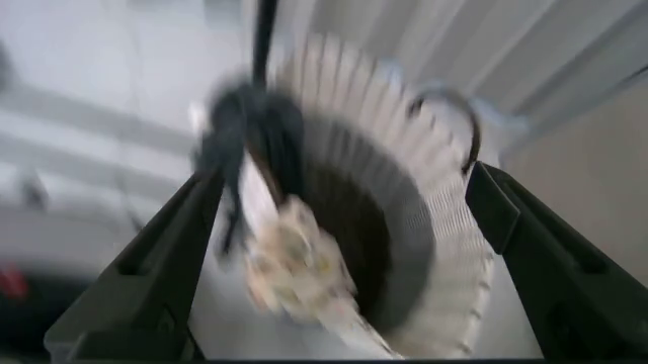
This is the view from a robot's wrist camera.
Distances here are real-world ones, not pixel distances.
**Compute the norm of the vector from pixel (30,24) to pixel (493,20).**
approx 1375 mm

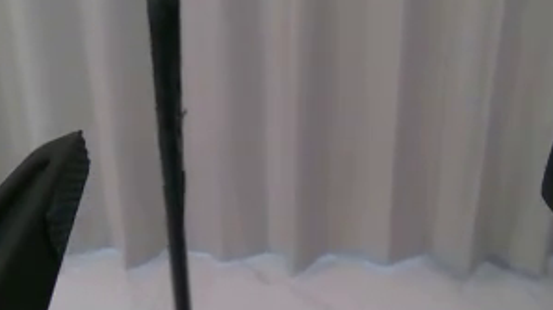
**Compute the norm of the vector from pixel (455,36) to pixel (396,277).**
approx 594 mm

